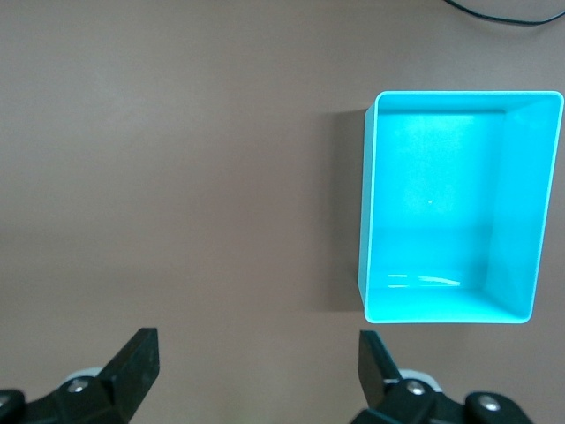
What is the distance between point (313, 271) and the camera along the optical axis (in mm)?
584

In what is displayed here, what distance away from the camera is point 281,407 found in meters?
0.636

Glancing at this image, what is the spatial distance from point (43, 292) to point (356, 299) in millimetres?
550

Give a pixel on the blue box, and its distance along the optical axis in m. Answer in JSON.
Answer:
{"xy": [367, 204], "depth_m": 0.496}

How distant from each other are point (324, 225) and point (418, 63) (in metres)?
0.291

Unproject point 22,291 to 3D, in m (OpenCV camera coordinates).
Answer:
(-0.463, 0.137, 0.597)

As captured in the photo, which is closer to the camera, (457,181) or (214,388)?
(457,181)

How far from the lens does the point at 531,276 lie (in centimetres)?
48.4

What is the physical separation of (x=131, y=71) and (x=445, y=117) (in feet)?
1.627

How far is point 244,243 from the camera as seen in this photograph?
22.68 inches

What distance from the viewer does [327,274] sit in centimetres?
58.5

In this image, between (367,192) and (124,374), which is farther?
(367,192)

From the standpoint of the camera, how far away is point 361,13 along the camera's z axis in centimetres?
50.7

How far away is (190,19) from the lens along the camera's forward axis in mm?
512

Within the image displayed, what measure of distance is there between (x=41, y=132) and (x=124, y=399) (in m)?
0.578

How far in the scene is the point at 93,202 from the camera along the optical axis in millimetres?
566

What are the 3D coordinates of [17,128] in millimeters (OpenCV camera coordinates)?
(-431, -137, 545)

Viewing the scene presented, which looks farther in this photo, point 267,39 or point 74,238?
point 74,238
